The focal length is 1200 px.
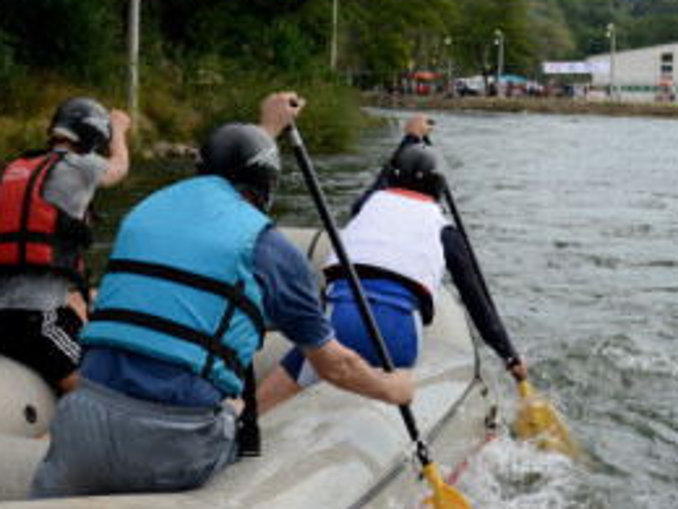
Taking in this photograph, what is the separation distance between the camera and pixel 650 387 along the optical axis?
8.86m

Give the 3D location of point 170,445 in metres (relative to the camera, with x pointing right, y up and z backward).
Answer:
(-0.57, -0.65, -4.12)

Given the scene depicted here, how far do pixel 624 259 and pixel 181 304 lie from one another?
11323 millimetres

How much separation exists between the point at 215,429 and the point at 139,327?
1.62 feet

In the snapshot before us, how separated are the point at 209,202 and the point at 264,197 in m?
0.34

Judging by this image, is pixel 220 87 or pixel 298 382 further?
pixel 220 87

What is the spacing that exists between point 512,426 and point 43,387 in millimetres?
2838

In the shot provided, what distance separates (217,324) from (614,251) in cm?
1180

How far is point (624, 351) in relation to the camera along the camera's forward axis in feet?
32.4

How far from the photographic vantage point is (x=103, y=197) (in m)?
17.8

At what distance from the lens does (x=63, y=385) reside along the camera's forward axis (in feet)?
20.0

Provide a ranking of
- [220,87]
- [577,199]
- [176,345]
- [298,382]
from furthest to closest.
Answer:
[220,87] → [577,199] → [298,382] → [176,345]

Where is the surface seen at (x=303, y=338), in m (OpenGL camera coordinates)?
(-0.12, -0.29, -4.24)

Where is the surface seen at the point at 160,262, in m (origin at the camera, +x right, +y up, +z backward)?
(-0.59, -0.03, -3.99)

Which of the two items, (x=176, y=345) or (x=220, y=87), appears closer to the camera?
(x=176, y=345)

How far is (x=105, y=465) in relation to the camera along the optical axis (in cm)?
414

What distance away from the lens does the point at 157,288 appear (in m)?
3.99

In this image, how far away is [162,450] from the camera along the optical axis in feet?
13.5

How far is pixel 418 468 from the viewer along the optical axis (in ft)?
17.7

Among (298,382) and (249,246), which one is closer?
(249,246)

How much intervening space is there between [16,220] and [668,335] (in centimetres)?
639

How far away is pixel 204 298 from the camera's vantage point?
13.1 feet

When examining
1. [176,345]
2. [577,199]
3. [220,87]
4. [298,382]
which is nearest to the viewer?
[176,345]
